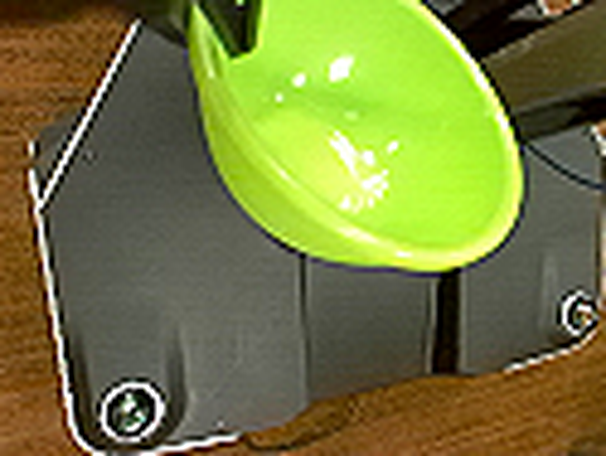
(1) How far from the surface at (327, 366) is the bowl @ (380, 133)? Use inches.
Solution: 15.7 inches
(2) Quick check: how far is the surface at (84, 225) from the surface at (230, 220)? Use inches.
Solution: 5.0 inches
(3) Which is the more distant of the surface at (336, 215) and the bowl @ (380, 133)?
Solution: the bowl @ (380, 133)
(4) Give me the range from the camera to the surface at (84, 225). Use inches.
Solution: 14.6 inches
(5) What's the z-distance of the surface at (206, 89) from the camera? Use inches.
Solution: 4.4 inches
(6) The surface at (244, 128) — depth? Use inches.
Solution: 4.3 inches
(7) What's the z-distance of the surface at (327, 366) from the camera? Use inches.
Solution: 20.4 inches
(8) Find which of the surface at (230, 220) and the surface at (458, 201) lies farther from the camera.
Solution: the surface at (230, 220)
